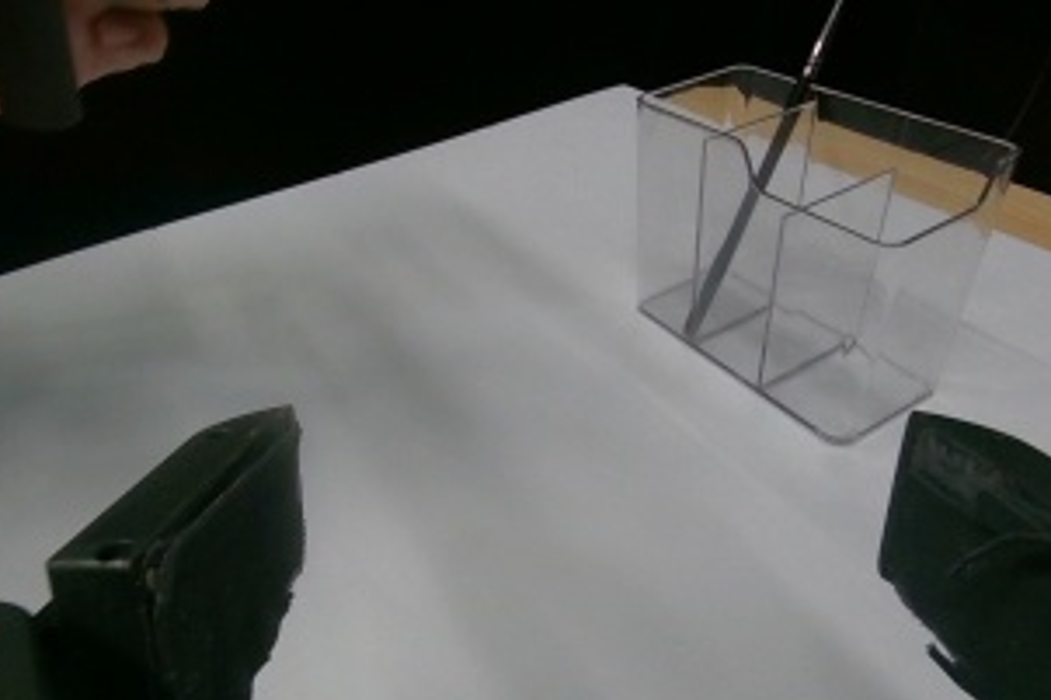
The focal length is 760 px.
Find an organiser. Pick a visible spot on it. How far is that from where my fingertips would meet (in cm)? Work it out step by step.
Where the fingertips would meet: at (577, 461), depth ≈ 11.2 cm
Organiser: at (819, 245), depth ≈ 25.2 cm
Ahead = object depth - fingertip depth = 25.2 - 11.2 = 14.0 cm
Right of the fingertips ≈ 9.2 cm
Down from the fingertips ≈ -6.4 cm
Straight-line distance = sqrt(ahead^2 + right^2 + down^2) = sqrt(14.0^2 + 9.2^2 + (-6.4)^2) = 17.9 cm
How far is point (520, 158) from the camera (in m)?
0.516
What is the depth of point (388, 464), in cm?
30.4
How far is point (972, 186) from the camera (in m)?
0.254
